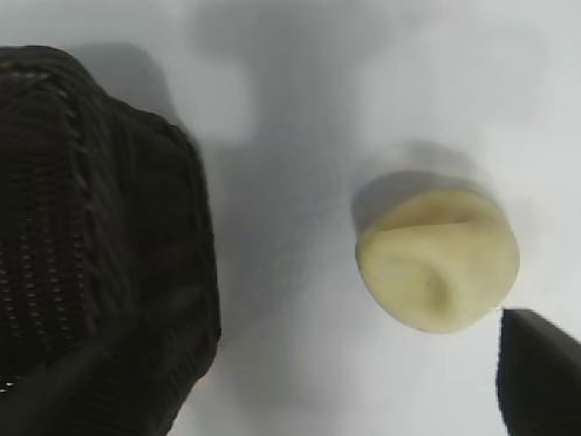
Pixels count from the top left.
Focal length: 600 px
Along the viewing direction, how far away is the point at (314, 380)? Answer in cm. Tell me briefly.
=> Approximately 28.6 centimetres.
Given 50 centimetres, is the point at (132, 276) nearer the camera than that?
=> yes
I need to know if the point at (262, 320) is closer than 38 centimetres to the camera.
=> yes
